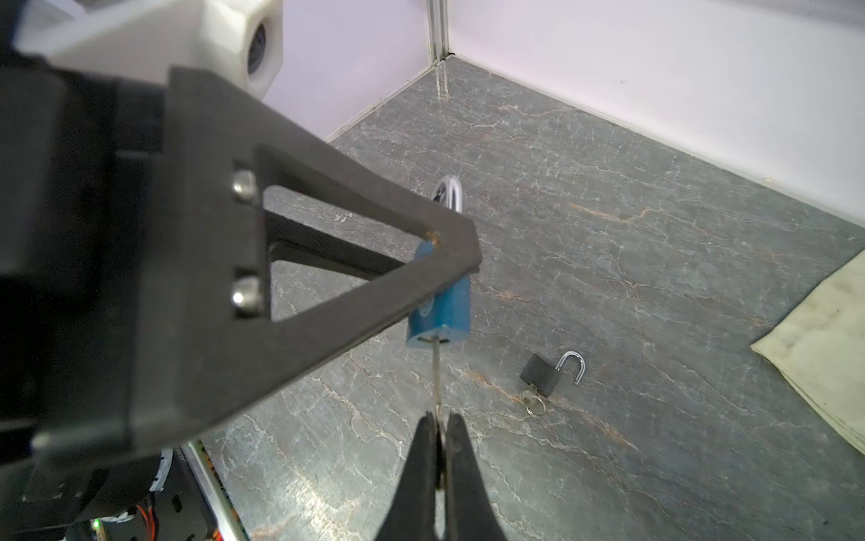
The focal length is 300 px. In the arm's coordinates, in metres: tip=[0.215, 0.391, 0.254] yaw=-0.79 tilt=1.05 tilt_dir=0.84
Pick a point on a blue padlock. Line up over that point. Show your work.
Blue padlock: pixel (439, 320)
Where the gripper would land: (460, 461)
Offset right in the picture ~ 0.004 m
Offset up in the picture ~ 0.028 m
Picture right, in the arm's axes = (cos(yaw), sin(yaw)) = (cos(-0.79), sin(-0.79)) = (0.704, -0.710)
Picture up, in the arm's axes = (-sin(yaw), cos(yaw)) = (0.710, 0.704)
Move = offset right * picture right + offset up * picture up = 0.004 * (0.704, -0.710) + 0.028 * (0.710, 0.704) = (0.023, 0.017) m
Target = tip + move = (0.215, 0.391) + (0.023, 0.017) = (0.238, 0.408) m
Distance to move = sqrt(0.023**2 + 0.017**2) = 0.029 m
Already lined up (within 0.02 m)? 0.029 >= 0.02, so no
